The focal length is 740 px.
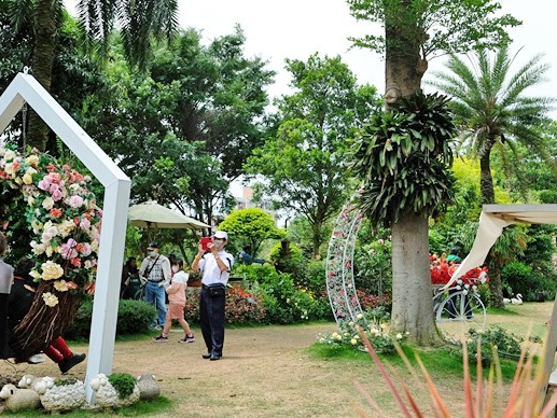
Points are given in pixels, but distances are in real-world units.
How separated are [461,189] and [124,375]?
21152mm

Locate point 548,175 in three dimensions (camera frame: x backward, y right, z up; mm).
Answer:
(-40478, 14835, 1850)

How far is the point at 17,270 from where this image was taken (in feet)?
26.8

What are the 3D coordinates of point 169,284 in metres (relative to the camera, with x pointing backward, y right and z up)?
(-13.71, -2.01, -1.41)

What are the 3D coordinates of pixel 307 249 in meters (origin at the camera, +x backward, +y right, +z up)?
(-29.58, 1.17, -1.63)

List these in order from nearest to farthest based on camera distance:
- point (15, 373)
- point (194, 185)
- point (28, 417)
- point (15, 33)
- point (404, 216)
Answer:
point (28, 417)
point (15, 373)
point (404, 216)
point (15, 33)
point (194, 185)

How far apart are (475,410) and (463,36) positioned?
10430 millimetres

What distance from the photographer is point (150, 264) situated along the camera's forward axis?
592 inches

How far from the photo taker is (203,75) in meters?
33.7

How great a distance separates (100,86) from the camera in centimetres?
2142

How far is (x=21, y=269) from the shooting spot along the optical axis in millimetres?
8170

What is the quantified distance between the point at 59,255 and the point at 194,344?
18.3ft

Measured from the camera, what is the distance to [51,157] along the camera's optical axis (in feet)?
26.7

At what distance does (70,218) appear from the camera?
7624 millimetres

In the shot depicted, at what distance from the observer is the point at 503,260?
73.4 ft

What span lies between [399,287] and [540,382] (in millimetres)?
10037

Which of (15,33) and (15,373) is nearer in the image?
(15,373)

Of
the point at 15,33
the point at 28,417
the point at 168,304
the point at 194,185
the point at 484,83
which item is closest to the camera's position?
the point at 28,417

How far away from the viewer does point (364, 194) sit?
1101cm

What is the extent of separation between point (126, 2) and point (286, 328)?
804 centimetres

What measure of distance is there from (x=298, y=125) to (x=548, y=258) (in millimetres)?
10503

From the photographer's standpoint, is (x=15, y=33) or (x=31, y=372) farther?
(x=15, y=33)
